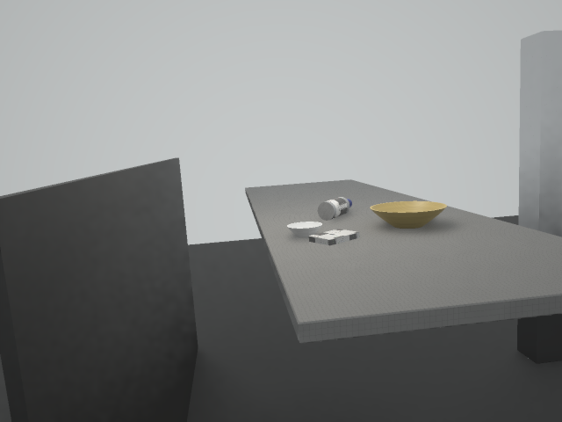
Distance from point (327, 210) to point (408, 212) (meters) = 0.305m
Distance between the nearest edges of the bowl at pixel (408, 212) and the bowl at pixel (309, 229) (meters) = 0.137m
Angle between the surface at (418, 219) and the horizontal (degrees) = 41 deg
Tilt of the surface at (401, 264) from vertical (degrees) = 90 deg
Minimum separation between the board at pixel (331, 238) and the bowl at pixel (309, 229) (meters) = 0.017m
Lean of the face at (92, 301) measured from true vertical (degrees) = 0 deg
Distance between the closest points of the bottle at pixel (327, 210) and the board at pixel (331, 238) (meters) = 0.195m
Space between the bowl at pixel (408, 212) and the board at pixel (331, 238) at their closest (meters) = 0.090m
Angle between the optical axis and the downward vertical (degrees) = 81 deg
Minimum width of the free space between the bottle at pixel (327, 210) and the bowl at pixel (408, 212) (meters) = 0.134m
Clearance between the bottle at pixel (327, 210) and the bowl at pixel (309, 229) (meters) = 0.169m
